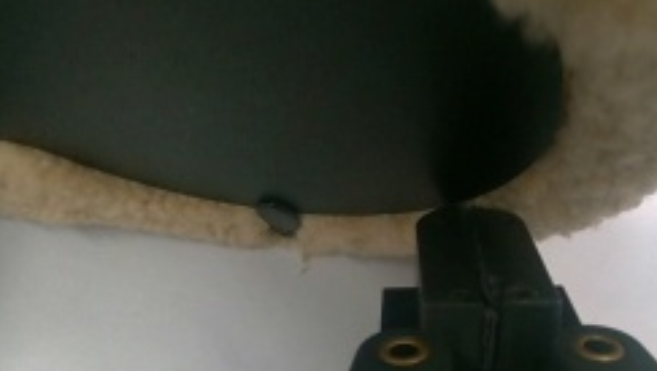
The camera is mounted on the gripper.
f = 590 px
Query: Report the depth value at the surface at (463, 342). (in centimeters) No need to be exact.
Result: 7 centimeters
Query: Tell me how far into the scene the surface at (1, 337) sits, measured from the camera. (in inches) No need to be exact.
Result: 5 inches
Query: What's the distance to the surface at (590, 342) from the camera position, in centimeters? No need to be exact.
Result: 7 centimeters
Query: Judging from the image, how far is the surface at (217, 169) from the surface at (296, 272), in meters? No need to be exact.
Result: 0.03 meters
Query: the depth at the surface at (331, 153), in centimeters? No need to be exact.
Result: 9 centimeters
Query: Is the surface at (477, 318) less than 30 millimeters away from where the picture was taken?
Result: no
